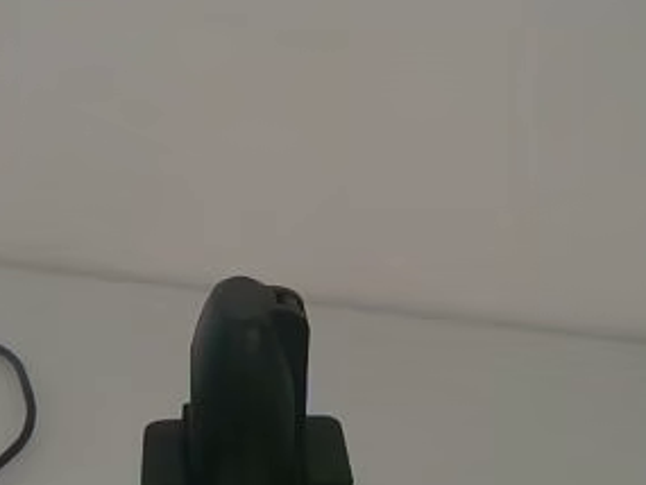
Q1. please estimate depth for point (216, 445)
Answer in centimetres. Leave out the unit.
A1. 15.4

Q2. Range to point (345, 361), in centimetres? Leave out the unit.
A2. 47.0

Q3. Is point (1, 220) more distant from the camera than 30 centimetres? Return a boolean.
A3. True

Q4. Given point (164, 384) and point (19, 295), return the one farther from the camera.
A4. point (19, 295)

